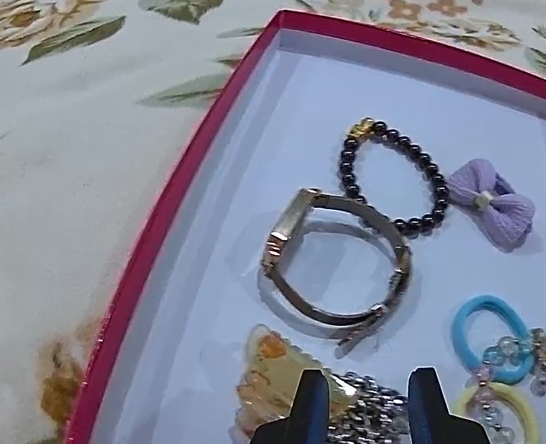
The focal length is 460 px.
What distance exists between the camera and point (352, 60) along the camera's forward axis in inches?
11.44

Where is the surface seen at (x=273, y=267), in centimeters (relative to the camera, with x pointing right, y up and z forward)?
(0.0, -1.7, 17.8)

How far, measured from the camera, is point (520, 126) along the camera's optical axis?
26.5 cm

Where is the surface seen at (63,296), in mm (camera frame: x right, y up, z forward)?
(-100, -32, 200)

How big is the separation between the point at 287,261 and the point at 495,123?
0.555 feet

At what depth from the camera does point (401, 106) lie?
0.267 metres

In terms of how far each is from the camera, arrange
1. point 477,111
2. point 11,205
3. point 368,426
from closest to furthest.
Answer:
1. point 368,426
2. point 11,205
3. point 477,111

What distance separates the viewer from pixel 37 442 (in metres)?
0.163

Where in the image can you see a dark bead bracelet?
[397,171]

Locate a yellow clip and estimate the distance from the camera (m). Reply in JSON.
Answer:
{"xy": [277, 375], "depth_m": 0.147}

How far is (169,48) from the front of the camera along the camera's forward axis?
0.326 metres

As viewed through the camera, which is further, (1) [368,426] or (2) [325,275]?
(2) [325,275]

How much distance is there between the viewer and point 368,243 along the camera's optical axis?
20.4 centimetres

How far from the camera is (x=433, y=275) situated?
195 mm

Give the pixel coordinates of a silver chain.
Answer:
[362, 436]

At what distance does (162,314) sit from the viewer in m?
0.178

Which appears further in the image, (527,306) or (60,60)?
(60,60)

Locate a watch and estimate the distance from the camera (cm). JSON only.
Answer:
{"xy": [336, 269], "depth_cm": 19.5}

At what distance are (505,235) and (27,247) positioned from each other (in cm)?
24.2

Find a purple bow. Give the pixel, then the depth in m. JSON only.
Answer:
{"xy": [492, 202], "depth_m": 0.207}

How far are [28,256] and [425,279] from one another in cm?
19.5

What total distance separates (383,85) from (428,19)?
13.9 centimetres

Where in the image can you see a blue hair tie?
(492, 333)
